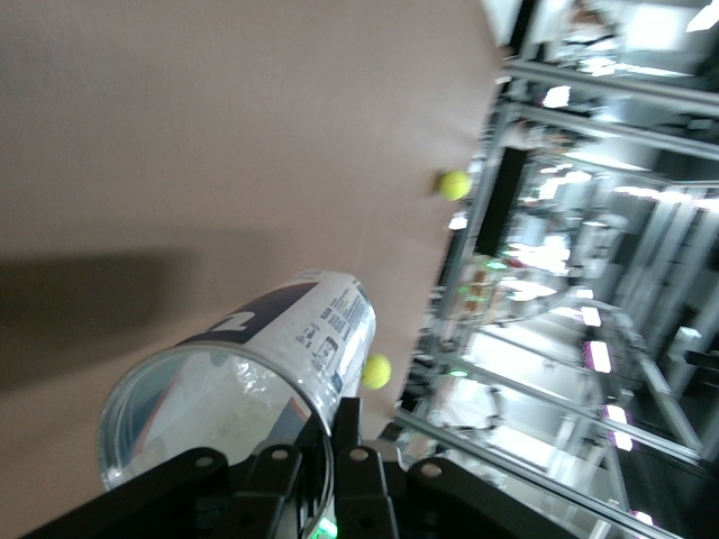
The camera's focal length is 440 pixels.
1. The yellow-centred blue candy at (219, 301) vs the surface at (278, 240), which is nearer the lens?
No yellow-centred blue candy visible
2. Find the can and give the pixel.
(242, 376)
